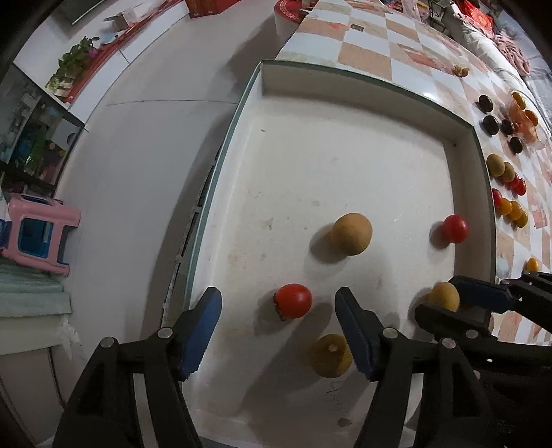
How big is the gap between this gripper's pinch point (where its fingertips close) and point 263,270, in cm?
1.6

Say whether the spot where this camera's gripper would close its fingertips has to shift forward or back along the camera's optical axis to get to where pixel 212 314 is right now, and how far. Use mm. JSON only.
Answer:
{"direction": "back", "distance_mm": 29}

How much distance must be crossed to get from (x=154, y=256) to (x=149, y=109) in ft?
0.796

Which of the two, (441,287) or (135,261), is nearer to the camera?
(441,287)

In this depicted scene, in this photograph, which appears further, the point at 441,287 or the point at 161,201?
the point at 161,201

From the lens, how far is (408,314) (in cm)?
12.5

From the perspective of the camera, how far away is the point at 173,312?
0.457 ft

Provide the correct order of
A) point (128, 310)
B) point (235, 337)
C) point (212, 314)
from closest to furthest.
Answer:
point (212, 314) → point (235, 337) → point (128, 310)

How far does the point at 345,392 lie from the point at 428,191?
17.0 centimetres

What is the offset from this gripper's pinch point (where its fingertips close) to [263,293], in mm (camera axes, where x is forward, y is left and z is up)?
(2, 9, -3)

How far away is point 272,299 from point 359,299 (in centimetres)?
5.7

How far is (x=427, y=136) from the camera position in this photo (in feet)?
0.501

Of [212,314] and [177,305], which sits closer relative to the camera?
[212,314]

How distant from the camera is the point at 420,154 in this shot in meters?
0.149

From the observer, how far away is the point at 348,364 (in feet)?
0.334

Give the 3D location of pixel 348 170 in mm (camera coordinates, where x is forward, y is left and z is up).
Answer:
(146, -52, 48)

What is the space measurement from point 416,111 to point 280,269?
0.186 meters

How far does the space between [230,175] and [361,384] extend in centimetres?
17.5

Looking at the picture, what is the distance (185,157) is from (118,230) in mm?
112

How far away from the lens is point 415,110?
14.1cm

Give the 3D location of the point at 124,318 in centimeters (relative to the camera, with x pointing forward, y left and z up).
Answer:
(16.6, 16.0, -8.7)

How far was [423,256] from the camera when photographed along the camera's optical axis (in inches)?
5.21

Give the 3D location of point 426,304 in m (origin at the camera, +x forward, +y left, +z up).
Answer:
(0.108, -0.096, -0.045)

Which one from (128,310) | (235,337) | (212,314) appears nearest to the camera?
(212,314)

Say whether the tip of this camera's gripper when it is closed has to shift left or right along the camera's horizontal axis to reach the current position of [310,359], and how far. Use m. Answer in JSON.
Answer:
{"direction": "right", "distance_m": 0.020}

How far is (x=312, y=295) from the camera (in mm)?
131

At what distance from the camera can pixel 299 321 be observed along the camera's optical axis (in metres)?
0.128
